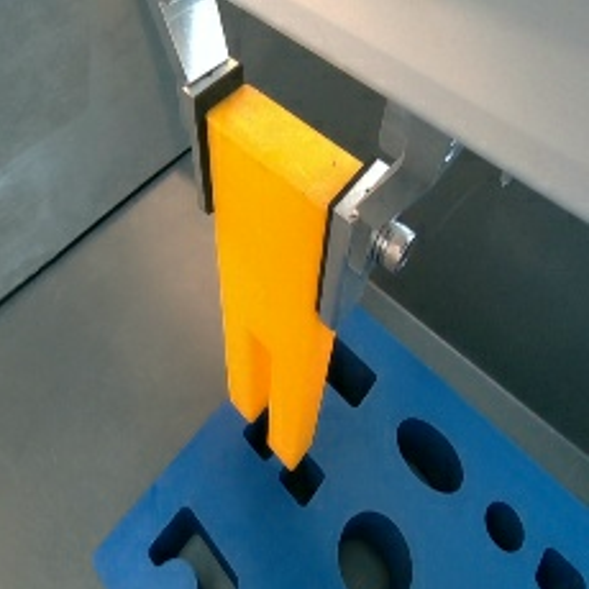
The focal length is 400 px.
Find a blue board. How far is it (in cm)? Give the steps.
Pixel: (477, 546)
Edge pixels: (160, 481), (551, 481)
Size in pixels = 551 - 160 = 391 px
Real size ~ 25.0 cm
Distance from the camera = focal length * real size / size in pixels = 400 * 25.0 / 391 = 25.6 cm
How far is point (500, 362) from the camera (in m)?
0.33
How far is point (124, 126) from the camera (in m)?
0.45
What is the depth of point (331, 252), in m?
0.11
